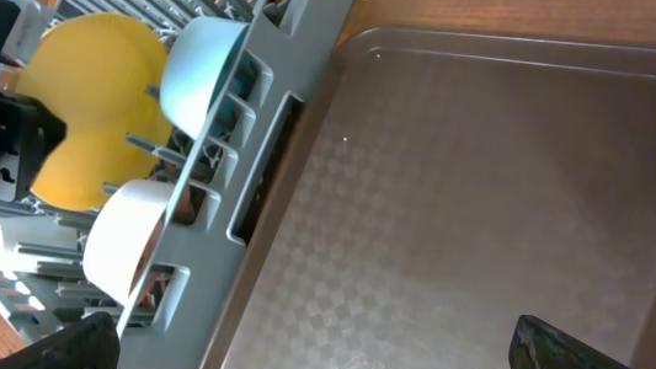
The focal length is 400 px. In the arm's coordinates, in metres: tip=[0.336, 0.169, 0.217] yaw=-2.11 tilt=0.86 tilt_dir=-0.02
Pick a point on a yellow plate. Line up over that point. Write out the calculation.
Yellow plate: pixel (92, 69)
Spot straight below the gripper: (466, 333)
Offset right in the image ≈ -0.232 m
Offset up in the image ≈ 0.195 m
Image right, in the arm's axes = (cos(yaw), sin(yaw)) = (cos(-2.11), sin(-2.11)) = (-0.513, -0.858)
Image up, in the arm's axes = (-sin(yaw), cos(yaw)) = (0.858, -0.513)
Move = offset right × image right + offset up × image up = -0.232 × (-0.513, -0.858) + 0.195 × (0.858, -0.513) = (0.286, 0.099) m
Target = tip + move = (0.336, 0.169) + (0.286, 0.099) = (0.622, 0.268) m
Distance to move = √(0.286² + 0.099²) = 0.303 m
Lined up before the move (within 0.02 m)? 0.303 ≥ 0.02, so no
